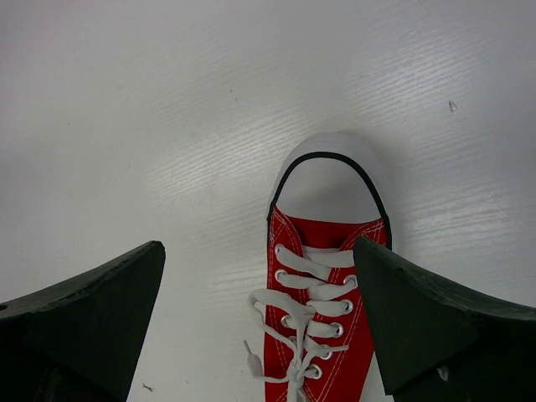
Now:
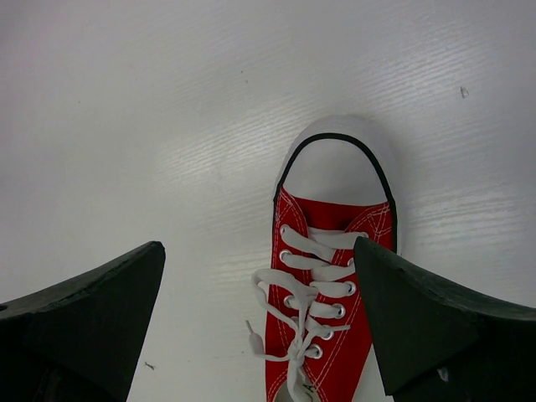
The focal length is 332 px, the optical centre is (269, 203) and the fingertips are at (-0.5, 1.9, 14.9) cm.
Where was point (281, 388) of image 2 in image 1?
out of view
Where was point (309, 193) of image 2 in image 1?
[302, 211]
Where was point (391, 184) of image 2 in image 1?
[384, 201]
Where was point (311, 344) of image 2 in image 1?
[310, 365]
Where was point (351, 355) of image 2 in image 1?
[350, 375]
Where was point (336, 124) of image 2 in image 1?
[327, 142]
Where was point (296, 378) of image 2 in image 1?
[297, 399]
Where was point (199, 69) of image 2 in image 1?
[189, 89]
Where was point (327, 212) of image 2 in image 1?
[321, 230]
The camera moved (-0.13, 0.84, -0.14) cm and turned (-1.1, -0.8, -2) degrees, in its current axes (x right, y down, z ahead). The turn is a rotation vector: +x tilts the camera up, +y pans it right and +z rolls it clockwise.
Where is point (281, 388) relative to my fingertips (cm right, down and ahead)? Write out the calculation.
In image 1: out of view, so can't triangulate
Depth ≈ 22.5 cm
Right of the camera ≈ 0.8 cm
Down from the camera ≈ 12.7 cm
Offset = (right, down, depth) − fingertips = (0.8, 12.7, 22.5) − (-0.5, 1.9, 14.9) = (1.3, 10.8, 7.6) cm
Between the fingers? no
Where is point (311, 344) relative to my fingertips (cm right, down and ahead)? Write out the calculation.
In image 1: (310, 365)
Lens distortion: small
Corrected for the turn = (310, 365) rotated by (1.1, 0.8, 2) degrees = (309, 359)
Parallax in y = 359 − 344 = 15 px
Pixels from centre = 359 − 203 = 156 px
Depth = (focal length × move down − pixels from centre × move ahead) ÷ parallax = (332 × 0.84 − 156 × (-0.14)) ÷ 15 = (278.88 − (-21.84)) ÷ 15 = 300.72 ÷ 15 = 20.0 cm
Right of the camera = (x − centre x) × depth ÷ focal length = (311 − 269) × 20.0 ÷ 332 = 2.5 cm
Down from the camera = (y − centre y) × depth ÷ focal length = (344 − 203) × 20.0 ÷ 332 = 8.5 cm
Offset = (right, down, depth) − fingertips = (2.5, 8.5, 20.0) − (-0.5, 1.9, 14.9) = (3.0, 6.6, 5.1) cm
Between the fingers? no
